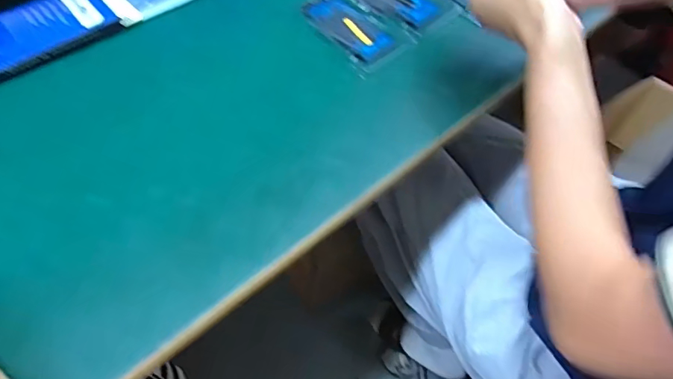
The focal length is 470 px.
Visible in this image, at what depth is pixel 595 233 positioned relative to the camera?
1.116 ft

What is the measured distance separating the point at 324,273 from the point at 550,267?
21.21 inches

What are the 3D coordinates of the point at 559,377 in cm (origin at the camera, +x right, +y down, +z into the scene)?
(22.9, 19.2, 50.4)

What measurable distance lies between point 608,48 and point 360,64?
96.9cm

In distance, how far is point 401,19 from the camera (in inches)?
19.74

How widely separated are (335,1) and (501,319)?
0.403 metres

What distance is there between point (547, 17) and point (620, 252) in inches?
7.08

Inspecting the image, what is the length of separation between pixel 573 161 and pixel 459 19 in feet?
0.766

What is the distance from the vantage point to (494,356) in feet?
1.768

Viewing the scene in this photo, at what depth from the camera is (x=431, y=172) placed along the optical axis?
0.648m

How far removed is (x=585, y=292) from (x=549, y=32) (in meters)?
0.194

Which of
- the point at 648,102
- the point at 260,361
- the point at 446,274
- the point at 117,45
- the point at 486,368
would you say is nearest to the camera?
the point at 117,45

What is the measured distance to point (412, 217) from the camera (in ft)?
2.157

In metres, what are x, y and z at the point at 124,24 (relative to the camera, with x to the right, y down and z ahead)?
(-0.207, -0.161, 0.442)

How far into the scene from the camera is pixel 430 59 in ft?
1.591

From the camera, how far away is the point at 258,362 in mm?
933

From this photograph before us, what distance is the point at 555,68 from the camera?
35.8 centimetres

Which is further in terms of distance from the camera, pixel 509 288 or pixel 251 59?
pixel 509 288

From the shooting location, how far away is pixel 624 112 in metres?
1.082

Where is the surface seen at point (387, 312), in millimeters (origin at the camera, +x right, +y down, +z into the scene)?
(99, 243, 946)

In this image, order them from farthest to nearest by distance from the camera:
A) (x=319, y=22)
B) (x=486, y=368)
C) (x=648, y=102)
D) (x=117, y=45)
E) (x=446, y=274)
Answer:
(x=648, y=102), (x=446, y=274), (x=486, y=368), (x=319, y=22), (x=117, y=45)

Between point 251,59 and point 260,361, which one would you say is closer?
point 251,59

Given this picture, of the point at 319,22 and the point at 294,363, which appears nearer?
the point at 319,22
